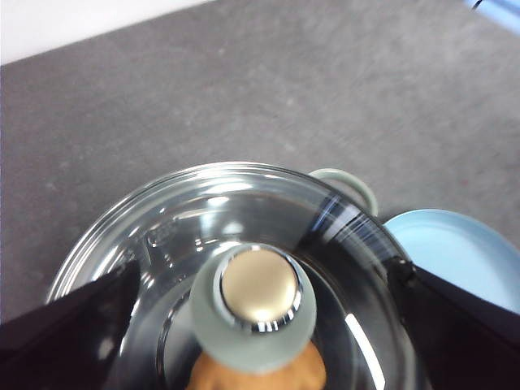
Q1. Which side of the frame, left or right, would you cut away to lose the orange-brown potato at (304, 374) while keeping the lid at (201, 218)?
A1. right

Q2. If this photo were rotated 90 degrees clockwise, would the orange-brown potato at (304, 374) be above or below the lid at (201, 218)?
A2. below

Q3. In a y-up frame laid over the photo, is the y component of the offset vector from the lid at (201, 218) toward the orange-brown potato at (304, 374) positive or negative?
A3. negative

